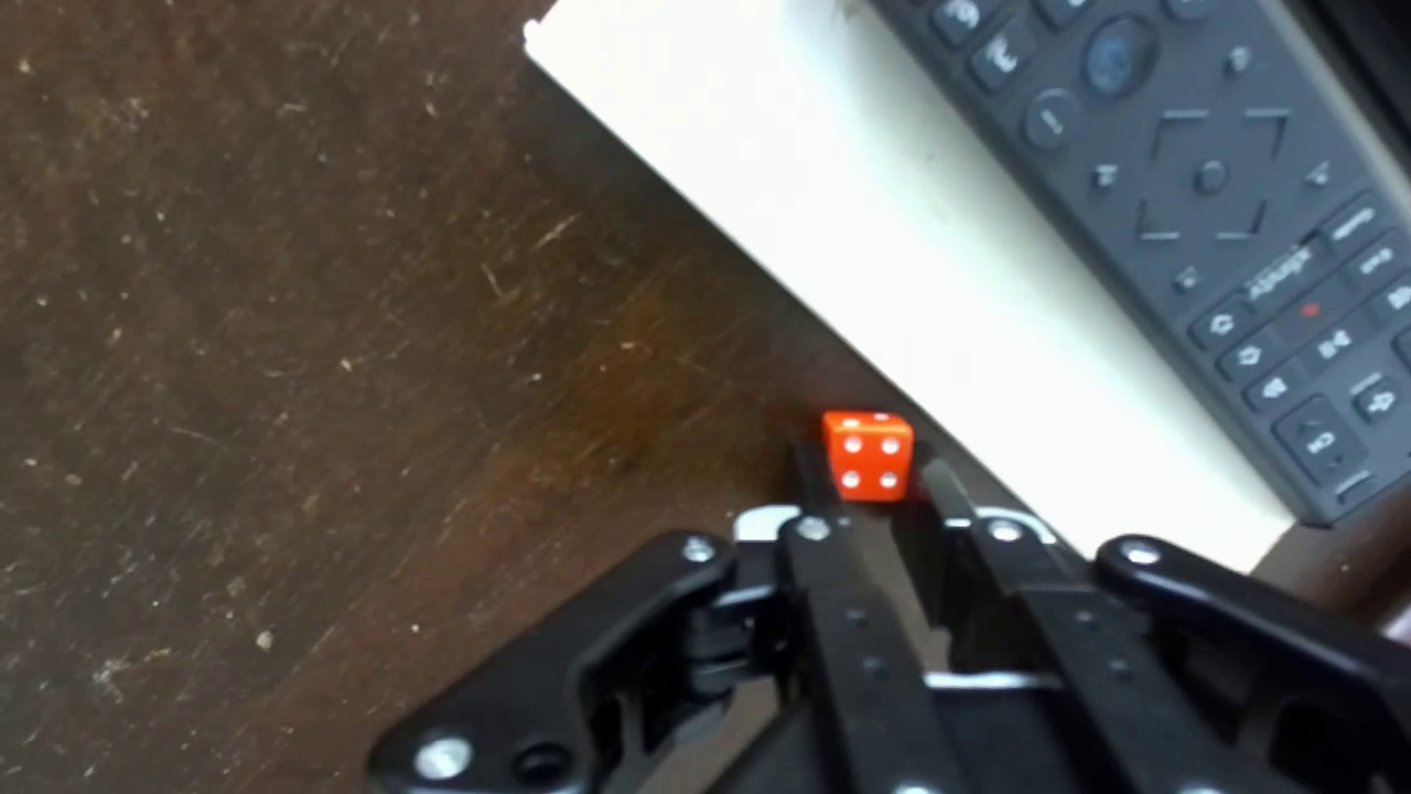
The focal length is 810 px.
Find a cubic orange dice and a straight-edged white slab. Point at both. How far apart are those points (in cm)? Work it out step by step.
Cubic orange dice: pixel (870, 457), depth ~ 16.1 cm
Straight-edged white slab: pixel (949, 275), depth ~ 16.4 cm
Offset across the image ~ 4.0 cm
Depth offset = 16.4 - 16.1 = 0.3 cm
Distance = sqrt(offset across the image**2 + depth offset**2) = sqrt(4.0**2 + 0.3**2) = 4.0 cm
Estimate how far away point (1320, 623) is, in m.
0.104
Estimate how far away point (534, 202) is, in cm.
15.3
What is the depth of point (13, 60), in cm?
13.8
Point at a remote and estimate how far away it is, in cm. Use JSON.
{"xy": [1224, 244], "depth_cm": 14.2}
